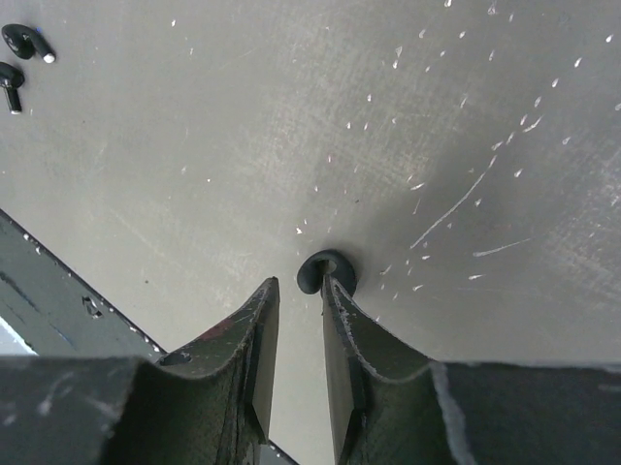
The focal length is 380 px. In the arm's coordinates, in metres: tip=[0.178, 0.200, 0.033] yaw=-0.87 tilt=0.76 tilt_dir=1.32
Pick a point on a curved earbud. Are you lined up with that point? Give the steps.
Curved earbud: pixel (22, 39)
Where the gripper would land, going straight down: (324, 270)
Error right in the picture ≈ -0.193 m
Error up in the picture ≈ 0.108 m
Picture right, in the arm's axes = (cos(yaw), sin(yaw)) = (cos(-0.87), sin(-0.87)) = (0.645, -0.764)
Picture up, in the arm's axes = (-sin(yaw), cos(yaw)) = (0.764, 0.645)
Move = error right · picture right + error up · picture up = -0.193 · (0.645, -0.764) + 0.108 · (0.764, 0.645) = (-0.042, 0.217) m
Target = tip + move = (0.178, 0.200) + (-0.042, 0.217) = (0.136, 0.417) m
Length of the move = √((-0.042)² + 0.217²) = 0.221 m
Lined up (within 0.02 m)? 0.221 ≥ 0.02, so no
